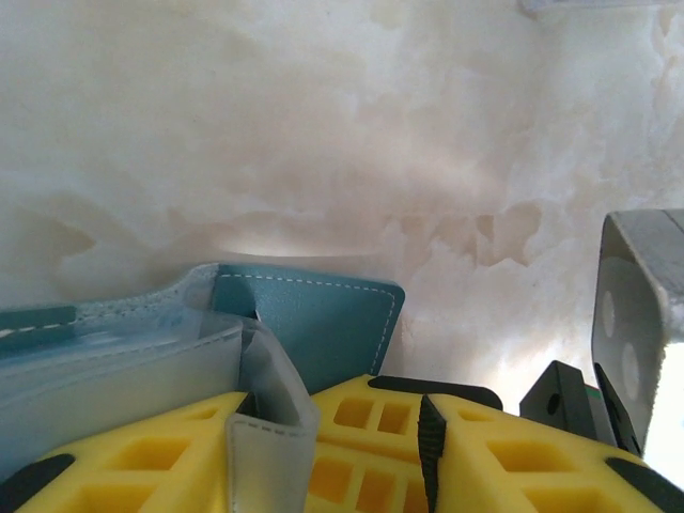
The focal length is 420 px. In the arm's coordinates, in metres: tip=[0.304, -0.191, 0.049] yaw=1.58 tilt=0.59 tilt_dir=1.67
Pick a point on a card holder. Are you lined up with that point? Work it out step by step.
Card holder: at (311, 320)
Spot straight below the gripper: (276, 344)
Error right in the image ~ 0.011 m
Error up in the image ~ 0.004 m
Image right, in the arm's axes = (cos(yaw), sin(yaw)) = (cos(1.58), sin(1.58)) = (-0.009, 1.000)
Image up, in the arm's axes = (-sin(yaw), cos(yaw)) = (-1.000, -0.009)
Move = error right * image right + error up * image up = 0.011 * (-0.009, 1.000) + 0.004 * (-1.000, -0.009) = (-0.004, 0.011) m
New position = tip + move = (0.304, -0.191) + (-0.004, 0.011) = (0.300, -0.180) m
Distance to move = sqrt((-0.004)**2 + 0.011**2) = 0.012 m
Lined up (within 0.02 m)? 0.012 < 0.02, so yes
